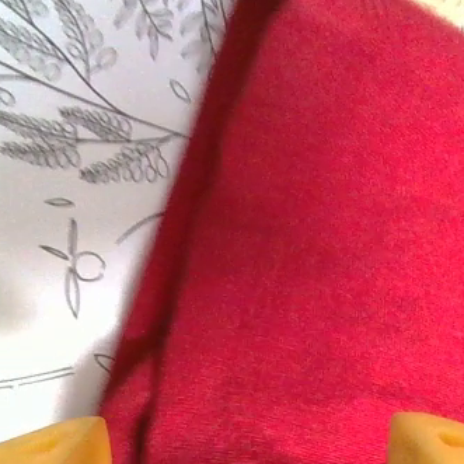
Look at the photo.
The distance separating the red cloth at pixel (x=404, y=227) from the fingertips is 8.1 centimetres.
